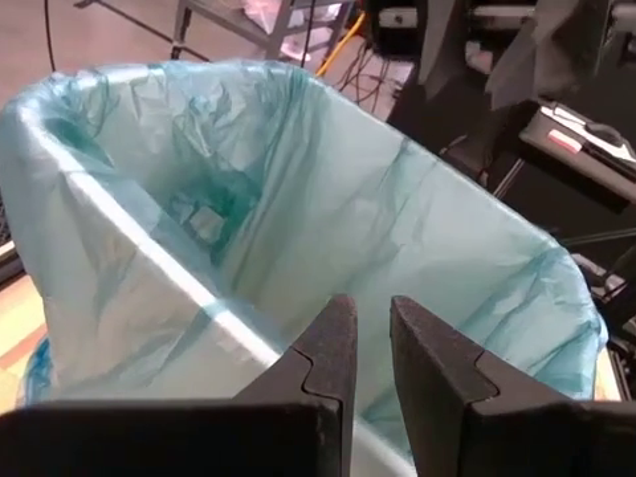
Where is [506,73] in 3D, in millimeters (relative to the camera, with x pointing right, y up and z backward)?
(91, 79, -201)

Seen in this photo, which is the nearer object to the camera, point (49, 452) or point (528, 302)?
point (49, 452)

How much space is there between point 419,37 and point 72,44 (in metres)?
2.916

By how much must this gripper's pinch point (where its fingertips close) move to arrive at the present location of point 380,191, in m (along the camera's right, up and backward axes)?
(0.026, 0.051, -0.174)

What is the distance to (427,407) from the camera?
3.01 inches

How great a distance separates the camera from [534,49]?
204 millimetres

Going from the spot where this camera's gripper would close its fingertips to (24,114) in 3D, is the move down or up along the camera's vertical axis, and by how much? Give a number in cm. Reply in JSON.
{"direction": "up", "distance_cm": 6.4}

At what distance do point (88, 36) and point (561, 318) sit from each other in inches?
127.73

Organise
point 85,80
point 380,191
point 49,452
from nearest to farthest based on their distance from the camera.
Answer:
point 49,452, point 85,80, point 380,191

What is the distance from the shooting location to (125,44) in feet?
9.425

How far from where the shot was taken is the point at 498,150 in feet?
2.115

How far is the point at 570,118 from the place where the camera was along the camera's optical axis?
1.252 metres

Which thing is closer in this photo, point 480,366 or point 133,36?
point 480,366

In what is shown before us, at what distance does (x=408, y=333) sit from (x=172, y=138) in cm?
19.0

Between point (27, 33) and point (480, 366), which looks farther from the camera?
point (27, 33)

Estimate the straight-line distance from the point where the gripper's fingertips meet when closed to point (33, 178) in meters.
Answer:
0.130

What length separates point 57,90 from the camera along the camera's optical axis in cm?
17.5

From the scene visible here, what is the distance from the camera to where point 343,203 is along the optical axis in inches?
11.54

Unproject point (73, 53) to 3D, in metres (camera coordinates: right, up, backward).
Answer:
(-1.386, 1.051, -2.509)

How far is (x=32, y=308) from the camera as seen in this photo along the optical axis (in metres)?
0.411

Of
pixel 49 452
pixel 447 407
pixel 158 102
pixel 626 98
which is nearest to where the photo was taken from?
pixel 49 452

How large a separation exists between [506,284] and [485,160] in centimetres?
45.7

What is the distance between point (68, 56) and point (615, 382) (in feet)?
9.453

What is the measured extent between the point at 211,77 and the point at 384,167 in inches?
4.64

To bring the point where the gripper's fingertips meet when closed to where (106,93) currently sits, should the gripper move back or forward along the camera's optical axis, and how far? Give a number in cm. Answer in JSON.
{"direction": "forward", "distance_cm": 8.6}

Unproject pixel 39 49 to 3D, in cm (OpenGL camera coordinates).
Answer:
(-152.1, 103.2, -242.1)

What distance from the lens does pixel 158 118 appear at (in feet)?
0.725
